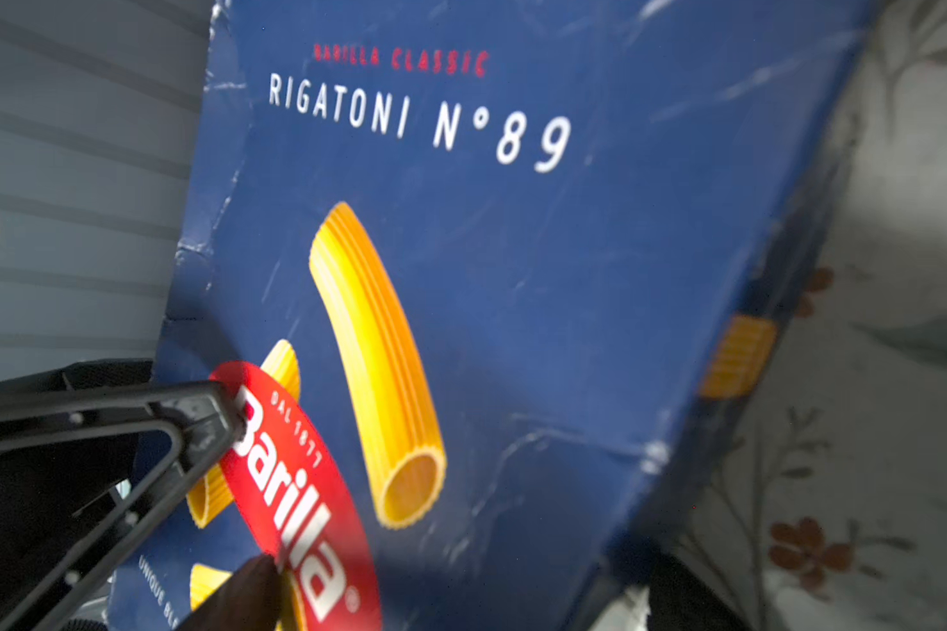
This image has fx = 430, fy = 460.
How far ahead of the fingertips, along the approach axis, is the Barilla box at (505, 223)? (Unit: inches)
The along-axis distance from the fingertips to the Barilla box works out to 0.3 inches.
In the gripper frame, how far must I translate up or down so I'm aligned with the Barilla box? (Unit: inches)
Aligning the fingers with the Barilla box, as seen in the wrist camera, takes a vertical move of 2.8 inches up.
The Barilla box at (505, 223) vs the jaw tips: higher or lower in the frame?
The Barilla box at (505, 223) is higher in the frame.
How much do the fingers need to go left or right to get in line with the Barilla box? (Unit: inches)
Taken left-right from the claw, the Barilla box is located 0.2 inches to the right.
